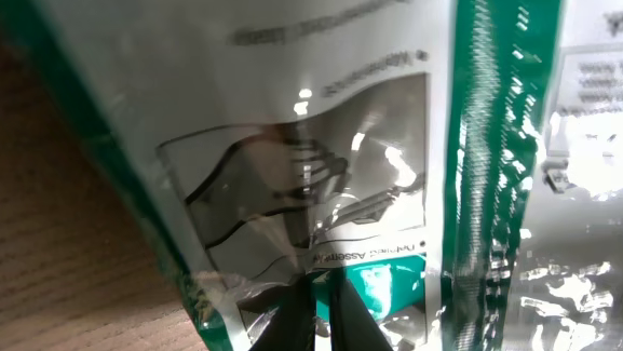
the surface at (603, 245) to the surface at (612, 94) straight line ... 4.9cm
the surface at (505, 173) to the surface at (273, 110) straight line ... 5.6cm
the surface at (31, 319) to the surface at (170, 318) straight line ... 2.7cm
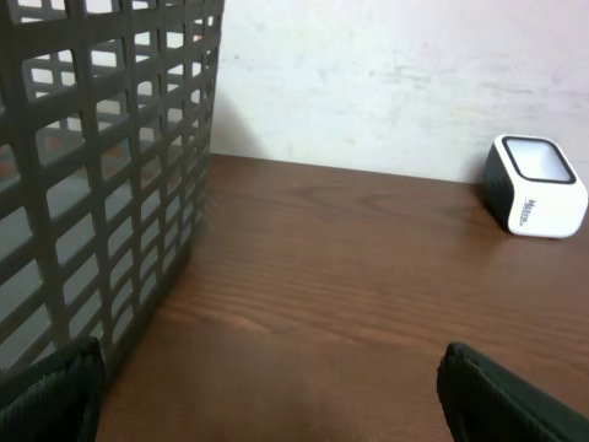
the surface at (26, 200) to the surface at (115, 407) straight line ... 18.0cm
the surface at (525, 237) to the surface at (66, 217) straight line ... 50.1cm
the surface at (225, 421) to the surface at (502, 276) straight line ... 31.5cm
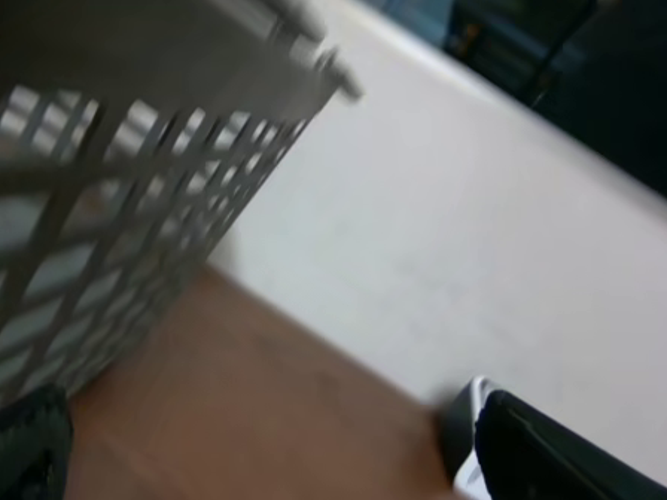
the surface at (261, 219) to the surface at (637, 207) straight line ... 44.2cm
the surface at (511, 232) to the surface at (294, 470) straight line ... 37.8cm
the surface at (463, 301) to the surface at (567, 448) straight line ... 57.3cm
